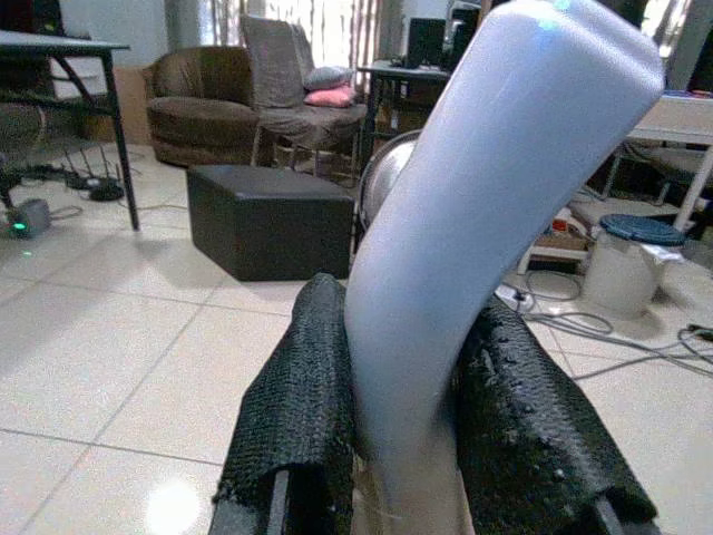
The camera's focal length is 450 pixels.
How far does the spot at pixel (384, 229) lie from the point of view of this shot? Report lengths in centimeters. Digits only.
7.1
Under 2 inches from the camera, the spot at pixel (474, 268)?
no
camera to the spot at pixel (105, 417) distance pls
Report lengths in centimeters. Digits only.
87.8
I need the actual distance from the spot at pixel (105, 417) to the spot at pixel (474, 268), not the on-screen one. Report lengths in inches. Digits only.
39.5
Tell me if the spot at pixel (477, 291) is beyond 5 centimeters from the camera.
yes
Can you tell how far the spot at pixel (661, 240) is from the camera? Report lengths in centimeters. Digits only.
126.6
